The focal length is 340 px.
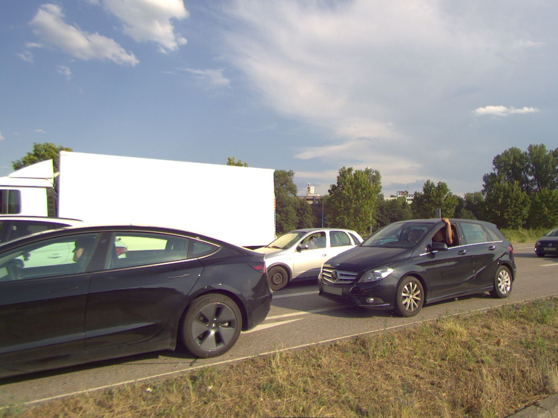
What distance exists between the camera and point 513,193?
52512 mm

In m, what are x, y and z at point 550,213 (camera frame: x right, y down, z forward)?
(50.49, 0.70, 60.49)

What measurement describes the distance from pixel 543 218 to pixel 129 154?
7234 centimetres

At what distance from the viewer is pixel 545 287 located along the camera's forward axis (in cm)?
716

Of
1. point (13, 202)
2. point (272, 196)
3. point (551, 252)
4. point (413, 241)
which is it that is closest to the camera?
point (413, 241)

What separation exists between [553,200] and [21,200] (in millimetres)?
75690

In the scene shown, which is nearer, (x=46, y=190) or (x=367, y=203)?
(x=46, y=190)

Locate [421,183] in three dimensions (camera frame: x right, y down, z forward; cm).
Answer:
(2118, -368, 4947)

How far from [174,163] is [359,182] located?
106ft

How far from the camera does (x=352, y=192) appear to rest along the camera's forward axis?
41870 millimetres

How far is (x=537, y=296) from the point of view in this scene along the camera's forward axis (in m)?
5.70

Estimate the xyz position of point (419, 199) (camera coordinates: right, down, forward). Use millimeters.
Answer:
(19968, -1328, 47550)

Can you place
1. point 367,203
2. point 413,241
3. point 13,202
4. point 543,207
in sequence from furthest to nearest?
point 543,207, point 367,203, point 13,202, point 413,241

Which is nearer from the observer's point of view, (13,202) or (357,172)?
(13,202)

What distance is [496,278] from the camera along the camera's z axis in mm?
6572

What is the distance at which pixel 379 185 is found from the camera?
42.0 m

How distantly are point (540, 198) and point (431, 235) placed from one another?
71299 mm

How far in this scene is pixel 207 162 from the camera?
10974 mm

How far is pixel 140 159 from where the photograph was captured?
10.1m

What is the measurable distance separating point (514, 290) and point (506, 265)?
73 cm

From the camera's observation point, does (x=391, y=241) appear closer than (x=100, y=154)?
Yes

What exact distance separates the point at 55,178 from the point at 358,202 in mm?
34270

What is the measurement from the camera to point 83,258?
3.64 m
